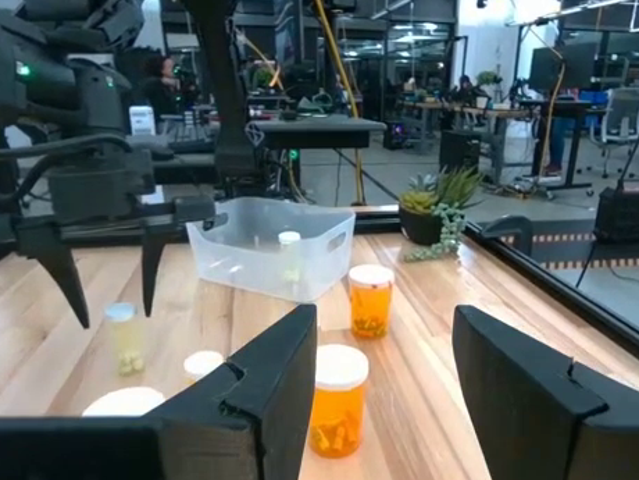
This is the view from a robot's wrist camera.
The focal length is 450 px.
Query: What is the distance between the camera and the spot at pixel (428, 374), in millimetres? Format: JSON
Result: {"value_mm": 396}
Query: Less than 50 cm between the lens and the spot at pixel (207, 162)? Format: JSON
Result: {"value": false}
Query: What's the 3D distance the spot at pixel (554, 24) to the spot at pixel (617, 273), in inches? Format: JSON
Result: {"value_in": 121.0}
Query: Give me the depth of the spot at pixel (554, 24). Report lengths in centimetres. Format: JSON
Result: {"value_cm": 444.4}
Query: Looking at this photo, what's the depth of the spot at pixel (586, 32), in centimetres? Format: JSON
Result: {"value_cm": 436.0}
